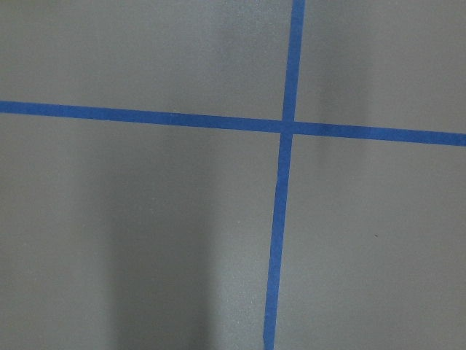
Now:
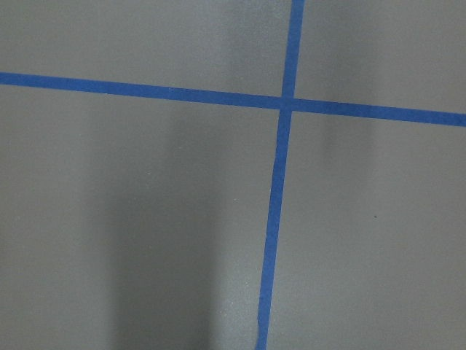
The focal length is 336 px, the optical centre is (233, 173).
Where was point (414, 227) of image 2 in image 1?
[414, 245]
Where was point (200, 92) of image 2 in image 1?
[201, 117]
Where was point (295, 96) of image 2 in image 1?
[295, 119]
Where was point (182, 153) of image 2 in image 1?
[185, 178]
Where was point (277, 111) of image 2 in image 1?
[278, 134]
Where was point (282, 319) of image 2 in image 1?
[287, 337]
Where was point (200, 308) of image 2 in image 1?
[206, 329]
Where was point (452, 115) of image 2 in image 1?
[450, 135]
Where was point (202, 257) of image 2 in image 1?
[207, 280]
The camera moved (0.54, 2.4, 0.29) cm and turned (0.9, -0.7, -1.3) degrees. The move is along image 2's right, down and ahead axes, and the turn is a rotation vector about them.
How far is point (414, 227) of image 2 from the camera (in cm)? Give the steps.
Match in image 1: (414, 245)
Lens distortion: small
Without the rotation = (414, 245) rotated by (-0.9, 0.7, 1.3) degrees = (418, 255)
Disparity in y = 255 - 227 = 28 px
Pixels from centre = 255 - 173 = 82 px
Depth = (focal length * move down - pixels from centre * move ahead) / disparity = (336 * 2.4 - 82 * 0.29) / 28 = (806.4 - 23.78) / 28 = 782.62 / 28 = 28.0 cm
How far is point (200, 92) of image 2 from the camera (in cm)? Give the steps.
Match in image 1: (201, 117)
Lens distortion: small
Without the rotation = (201, 117) rotated by (-0.9, 0.7, 1.3) degrees = (206, 122)
Disparity in y = 122 - 92 = 30 px
Pixels from centre = 122 - 173 = -51 px
Depth = (focal length * move down - pixels from centre * move ahead) / disparity = (336 * 2.4 - (-51) * 0.29) / 30 = (806.4 - (-14.79)) / 30 = 821.19 / 30 = 27.4 cm
